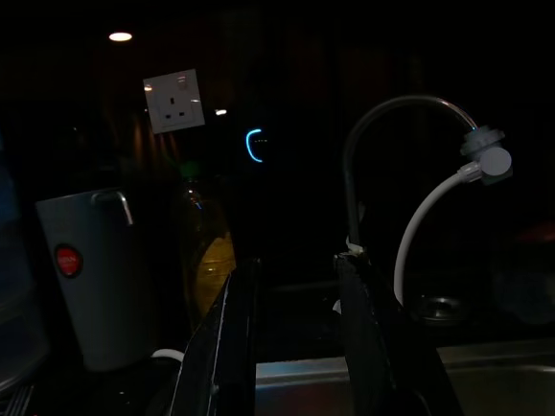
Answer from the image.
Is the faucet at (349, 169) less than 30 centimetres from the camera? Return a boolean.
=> false
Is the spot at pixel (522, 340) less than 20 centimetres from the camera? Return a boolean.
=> false
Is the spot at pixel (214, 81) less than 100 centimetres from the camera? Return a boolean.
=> true
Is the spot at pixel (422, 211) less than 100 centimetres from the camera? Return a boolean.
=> true
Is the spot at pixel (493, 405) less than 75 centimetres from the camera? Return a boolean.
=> true
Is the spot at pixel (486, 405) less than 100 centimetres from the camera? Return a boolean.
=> true
